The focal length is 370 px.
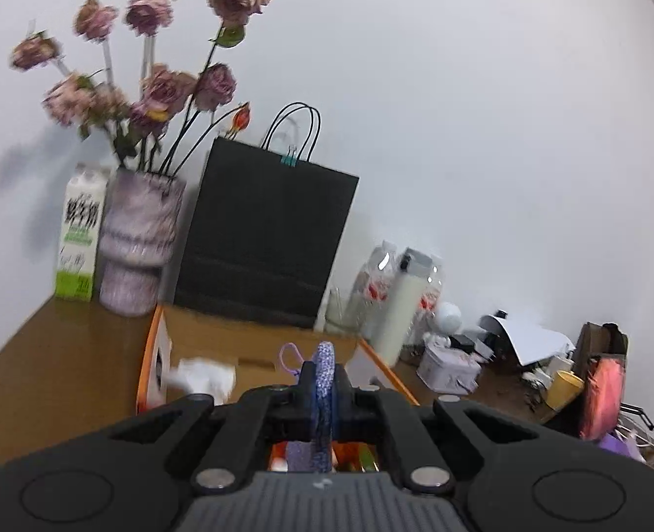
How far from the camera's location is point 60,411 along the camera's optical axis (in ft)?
0.957

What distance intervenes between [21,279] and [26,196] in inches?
6.91

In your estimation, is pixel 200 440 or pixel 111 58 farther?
pixel 111 58

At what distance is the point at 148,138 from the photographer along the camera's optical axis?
1.579 feet

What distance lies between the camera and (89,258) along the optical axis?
0.527m

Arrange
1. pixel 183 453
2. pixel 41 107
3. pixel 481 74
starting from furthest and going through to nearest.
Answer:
pixel 481 74, pixel 41 107, pixel 183 453

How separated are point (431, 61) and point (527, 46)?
0.335m

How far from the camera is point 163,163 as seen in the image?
50.8 centimetres

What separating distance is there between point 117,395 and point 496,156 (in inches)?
34.82

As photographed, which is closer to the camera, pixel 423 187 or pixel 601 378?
pixel 601 378

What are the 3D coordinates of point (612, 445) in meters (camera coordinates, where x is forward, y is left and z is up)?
(0.415, -0.475, -0.290)

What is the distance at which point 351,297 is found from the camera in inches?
30.26

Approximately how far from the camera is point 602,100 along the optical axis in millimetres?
846

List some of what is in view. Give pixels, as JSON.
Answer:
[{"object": "purple knitted pouch", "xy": [325, 383]}]

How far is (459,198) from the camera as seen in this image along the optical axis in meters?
0.791

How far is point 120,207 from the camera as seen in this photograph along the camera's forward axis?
0.504 metres

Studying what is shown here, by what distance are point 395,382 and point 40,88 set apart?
2.721 feet

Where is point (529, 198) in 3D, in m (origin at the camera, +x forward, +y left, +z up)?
(0.847, -0.528, 0.182)
